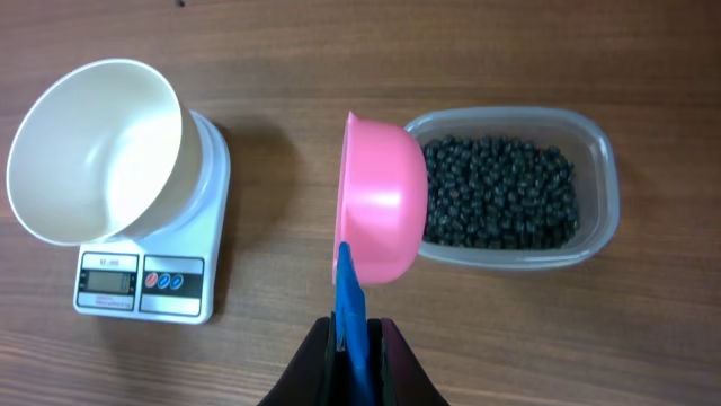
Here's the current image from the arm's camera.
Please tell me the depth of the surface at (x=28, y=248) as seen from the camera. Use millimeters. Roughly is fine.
About 415 mm

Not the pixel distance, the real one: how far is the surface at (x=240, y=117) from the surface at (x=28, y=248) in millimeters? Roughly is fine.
About 287 mm

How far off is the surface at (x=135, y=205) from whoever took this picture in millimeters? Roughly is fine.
About 357 mm

